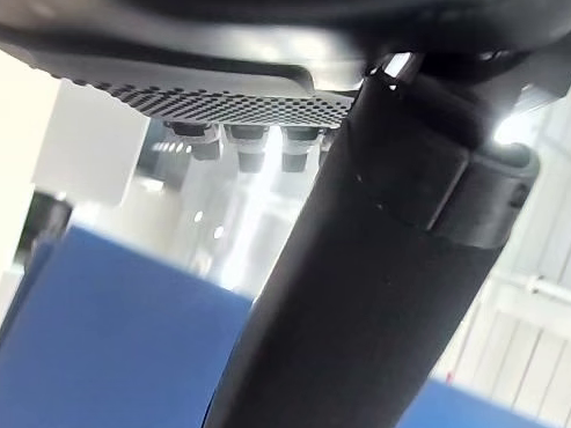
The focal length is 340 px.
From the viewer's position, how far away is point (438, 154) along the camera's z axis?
4.4 centimetres

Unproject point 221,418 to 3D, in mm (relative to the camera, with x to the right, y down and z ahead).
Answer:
(-13, 42, 70)

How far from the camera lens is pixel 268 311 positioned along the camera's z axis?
60 mm

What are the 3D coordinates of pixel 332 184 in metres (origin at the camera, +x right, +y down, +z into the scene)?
(0.007, -0.004, 0.052)

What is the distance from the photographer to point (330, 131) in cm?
12.2

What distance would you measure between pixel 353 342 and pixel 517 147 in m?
0.038

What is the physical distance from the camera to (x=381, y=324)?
0.172 feet

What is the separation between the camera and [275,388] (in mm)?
60

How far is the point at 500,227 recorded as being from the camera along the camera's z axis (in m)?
0.048

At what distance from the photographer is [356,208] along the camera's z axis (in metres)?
0.050

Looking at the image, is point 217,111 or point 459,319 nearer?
point 459,319

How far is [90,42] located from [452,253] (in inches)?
2.26

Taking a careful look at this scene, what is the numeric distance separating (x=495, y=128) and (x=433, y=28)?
0.052ft

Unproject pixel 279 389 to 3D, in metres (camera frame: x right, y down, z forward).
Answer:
(-0.001, 0.031, 0.060)

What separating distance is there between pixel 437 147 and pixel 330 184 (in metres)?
0.016

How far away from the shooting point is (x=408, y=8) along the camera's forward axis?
0.135ft

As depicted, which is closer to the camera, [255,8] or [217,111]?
[255,8]

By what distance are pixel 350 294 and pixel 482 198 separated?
0.023 m

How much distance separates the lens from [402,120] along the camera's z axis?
46 mm

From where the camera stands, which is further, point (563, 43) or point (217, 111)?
point (217, 111)
